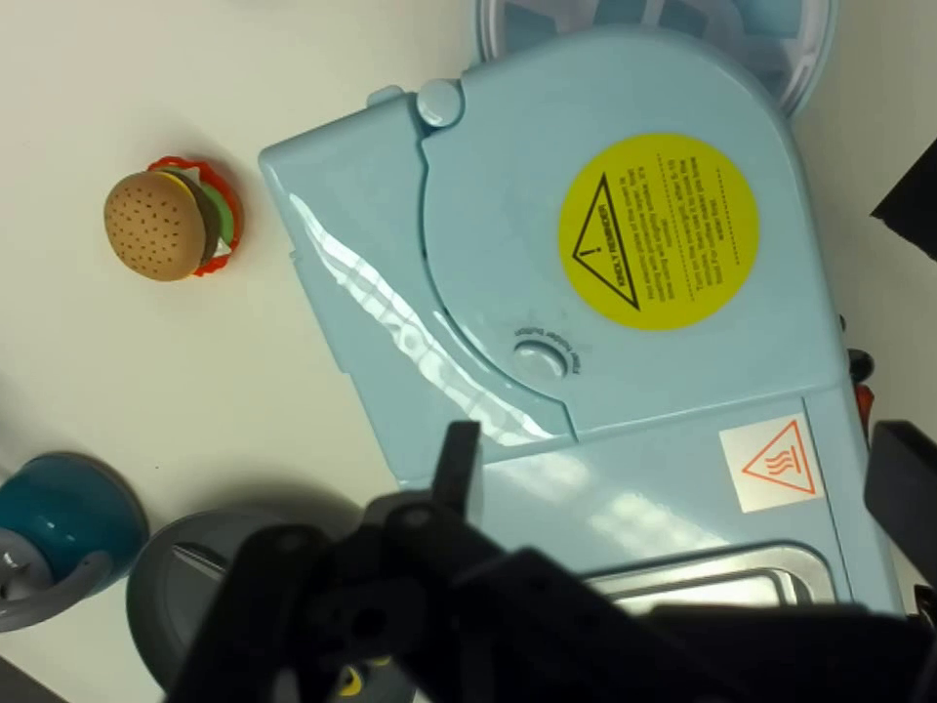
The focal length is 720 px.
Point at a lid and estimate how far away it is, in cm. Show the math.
Position in the image: (531, 243)
Endpoints: (314, 304), (803, 186)
Size in pixels = √((803 − 314)² + (304 − 186)²) = 503 px
Physical size ≈ 17.5 cm
Depth = focal length × physical size ÷ size in pixels = 720 × 17.5 ÷ 503 = 25.0 cm
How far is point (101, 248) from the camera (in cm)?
52.6
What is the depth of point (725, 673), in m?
0.079
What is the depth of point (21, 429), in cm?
61.0
